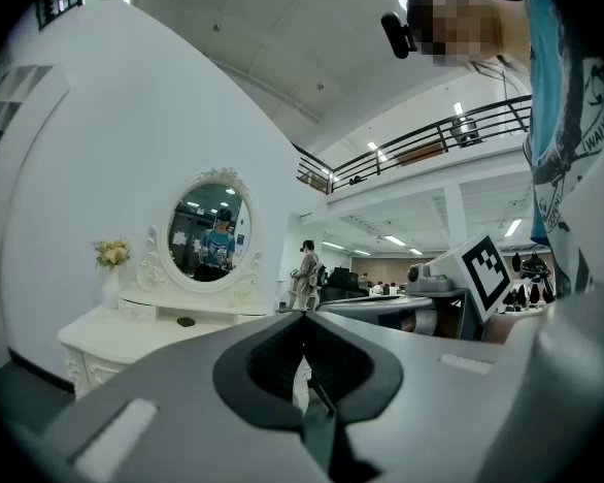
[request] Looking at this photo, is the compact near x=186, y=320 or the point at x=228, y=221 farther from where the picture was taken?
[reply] the point at x=228, y=221
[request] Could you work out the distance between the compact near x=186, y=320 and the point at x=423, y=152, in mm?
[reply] 3635mm
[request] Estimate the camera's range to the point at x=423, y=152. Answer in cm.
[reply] 209.1cm
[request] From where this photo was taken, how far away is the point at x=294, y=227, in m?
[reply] 4.158m
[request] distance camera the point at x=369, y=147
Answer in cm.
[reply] 427.3cm
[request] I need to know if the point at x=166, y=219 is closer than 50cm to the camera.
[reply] no
